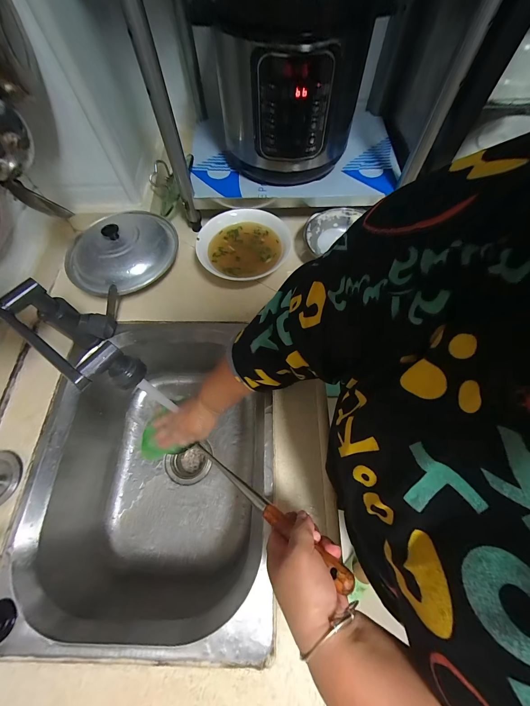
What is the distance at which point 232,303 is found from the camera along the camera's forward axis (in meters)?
0.562

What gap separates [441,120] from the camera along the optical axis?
461 mm

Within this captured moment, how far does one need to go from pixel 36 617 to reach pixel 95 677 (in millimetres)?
109

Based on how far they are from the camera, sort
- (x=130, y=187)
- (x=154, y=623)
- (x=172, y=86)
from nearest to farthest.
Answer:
1. (x=154, y=623)
2. (x=130, y=187)
3. (x=172, y=86)

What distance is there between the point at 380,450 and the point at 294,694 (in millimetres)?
350

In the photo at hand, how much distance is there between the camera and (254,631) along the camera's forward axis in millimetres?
349

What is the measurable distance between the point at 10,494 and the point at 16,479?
21 millimetres

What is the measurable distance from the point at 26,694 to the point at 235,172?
92.1cm

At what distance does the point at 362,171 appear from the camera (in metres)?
0.619

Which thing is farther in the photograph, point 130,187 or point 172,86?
point 172,86

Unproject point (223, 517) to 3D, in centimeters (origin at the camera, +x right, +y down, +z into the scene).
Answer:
(-8.9, 35.2, 56.9)

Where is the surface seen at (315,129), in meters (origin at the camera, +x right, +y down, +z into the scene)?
(0.091, -0.405, 0.483)

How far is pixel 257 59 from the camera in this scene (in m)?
0.408

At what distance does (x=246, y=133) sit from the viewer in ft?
1.765

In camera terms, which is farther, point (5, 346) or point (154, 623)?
point (5, 346)

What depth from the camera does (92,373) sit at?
0.339 metres

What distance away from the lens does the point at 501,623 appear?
0.139 metres

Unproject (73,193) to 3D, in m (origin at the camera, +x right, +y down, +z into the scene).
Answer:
(-0.435, -0.361, 0.605)

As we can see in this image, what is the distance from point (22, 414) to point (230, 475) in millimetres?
394

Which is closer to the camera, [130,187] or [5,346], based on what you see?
[5,346]

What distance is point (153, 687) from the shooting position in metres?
0.328

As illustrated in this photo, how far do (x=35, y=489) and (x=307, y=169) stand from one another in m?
0.767

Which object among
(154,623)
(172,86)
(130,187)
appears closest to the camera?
(154,623)
